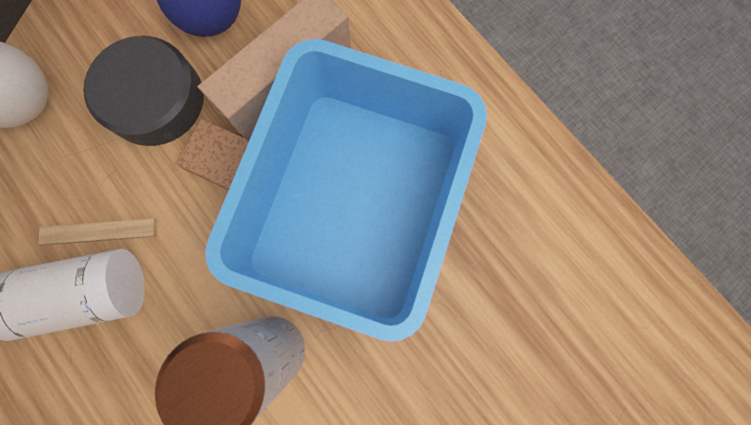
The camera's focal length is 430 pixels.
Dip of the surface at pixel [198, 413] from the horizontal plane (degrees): 0
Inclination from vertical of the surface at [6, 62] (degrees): 39
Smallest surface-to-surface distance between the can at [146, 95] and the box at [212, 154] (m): 0.009
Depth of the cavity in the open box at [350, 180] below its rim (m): 0.071
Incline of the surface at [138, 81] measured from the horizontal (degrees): 0
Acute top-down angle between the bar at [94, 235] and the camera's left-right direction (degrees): 5
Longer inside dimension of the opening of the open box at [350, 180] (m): 0.158
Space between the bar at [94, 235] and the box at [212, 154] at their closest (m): 0.046
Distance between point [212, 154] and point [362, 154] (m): 0.121
